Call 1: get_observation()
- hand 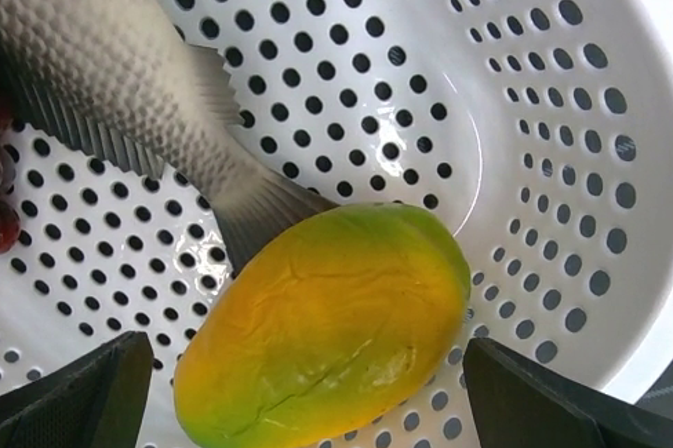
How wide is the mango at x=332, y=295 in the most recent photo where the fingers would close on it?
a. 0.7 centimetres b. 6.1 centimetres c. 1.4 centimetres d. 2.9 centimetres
b. 6.1 centimetres

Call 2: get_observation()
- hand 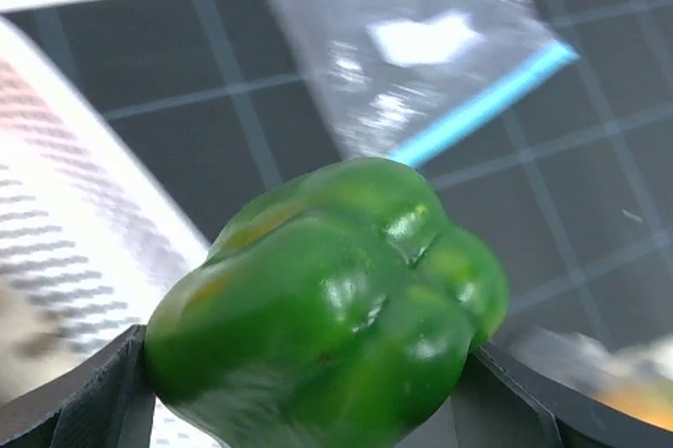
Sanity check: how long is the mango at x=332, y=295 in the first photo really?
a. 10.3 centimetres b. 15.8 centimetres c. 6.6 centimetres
a. 10.3 centimetres

